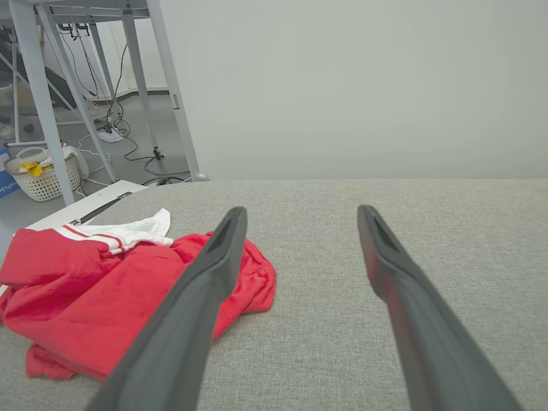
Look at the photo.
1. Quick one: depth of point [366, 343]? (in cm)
20.8 centimeters
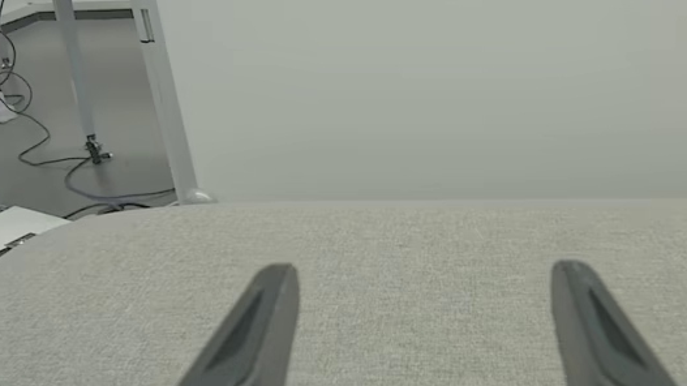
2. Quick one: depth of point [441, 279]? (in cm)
33.8 centimeters
